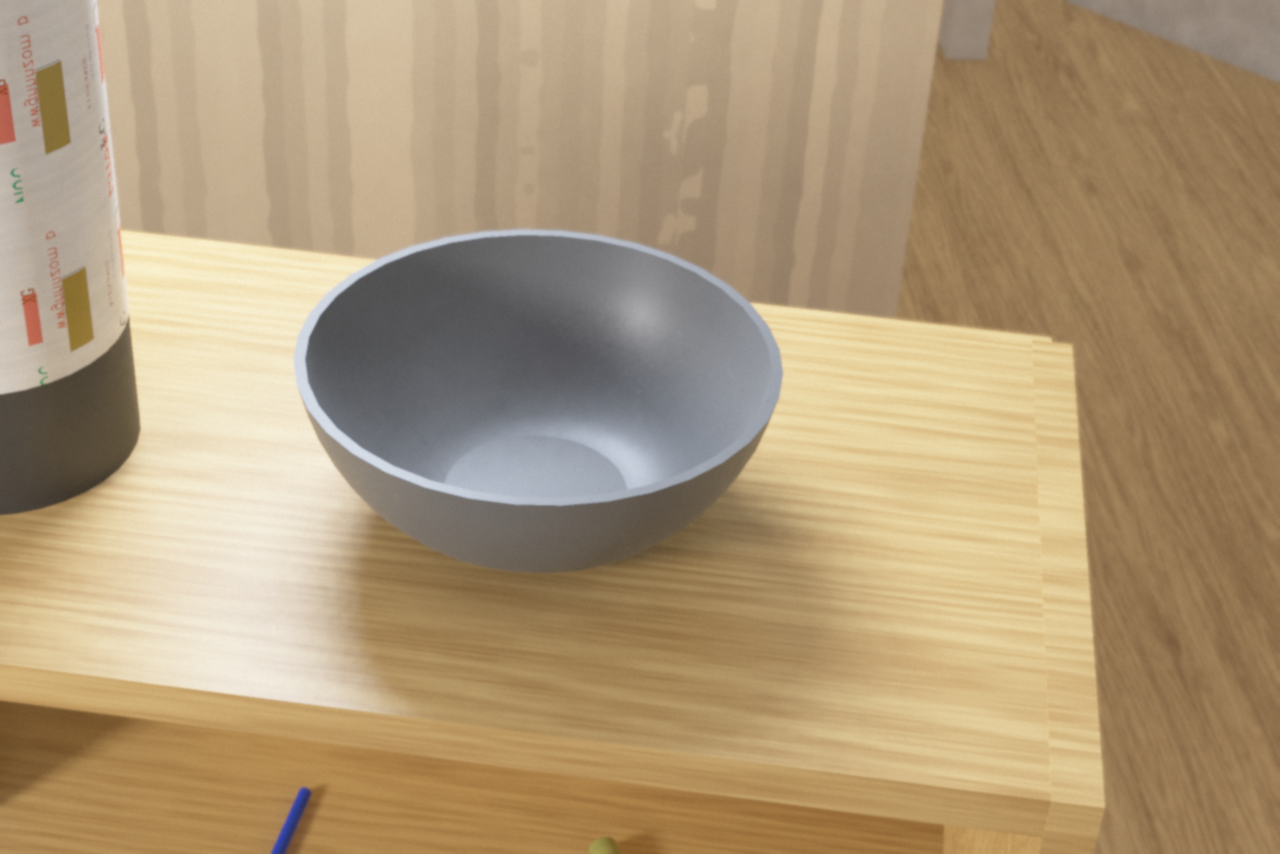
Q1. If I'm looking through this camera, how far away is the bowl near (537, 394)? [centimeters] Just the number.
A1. 62

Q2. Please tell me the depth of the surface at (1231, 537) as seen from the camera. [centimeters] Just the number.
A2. 279

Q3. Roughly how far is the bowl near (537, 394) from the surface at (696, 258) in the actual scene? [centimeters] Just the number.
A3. 66

